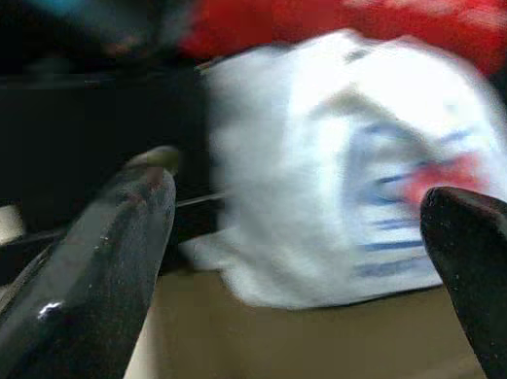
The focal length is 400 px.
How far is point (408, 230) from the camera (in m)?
0.32
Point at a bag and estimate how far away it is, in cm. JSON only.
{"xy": [335, 128], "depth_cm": 31.0}
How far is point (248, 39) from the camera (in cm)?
38.5
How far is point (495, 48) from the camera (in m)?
0.44
